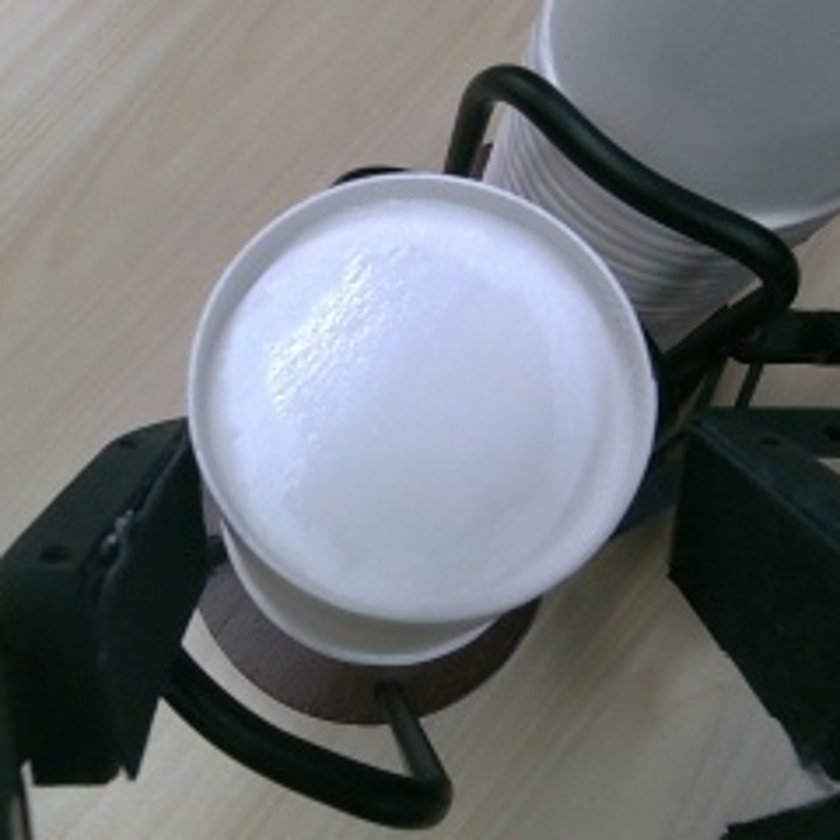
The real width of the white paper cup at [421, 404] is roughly 5.8 cm.
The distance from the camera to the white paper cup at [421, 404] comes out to 9.8 cm.
